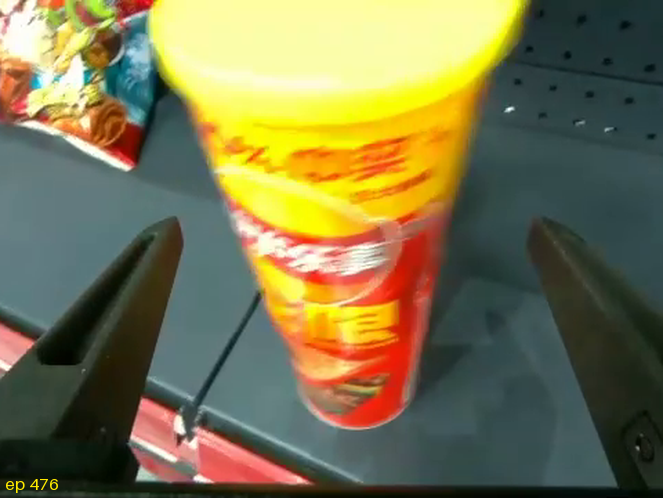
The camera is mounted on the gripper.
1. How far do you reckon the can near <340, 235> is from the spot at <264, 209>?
Around 0.7in.
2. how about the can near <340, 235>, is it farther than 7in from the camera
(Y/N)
N
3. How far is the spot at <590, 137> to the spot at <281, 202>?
My estimate is 13.0in.
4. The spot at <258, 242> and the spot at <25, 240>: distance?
They're about 12.2in apart.
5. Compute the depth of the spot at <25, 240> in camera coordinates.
Maybe 13.1in.
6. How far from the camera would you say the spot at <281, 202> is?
The camera is 3.6in from the spot at <281, 202>.
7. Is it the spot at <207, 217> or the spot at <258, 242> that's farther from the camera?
Looks like the spot at <207, 217>.
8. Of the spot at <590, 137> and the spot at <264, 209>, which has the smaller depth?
Going with the spot at <264, 209>.
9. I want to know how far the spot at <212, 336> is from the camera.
That's 11.0in.
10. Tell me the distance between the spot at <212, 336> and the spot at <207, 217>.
3.8in
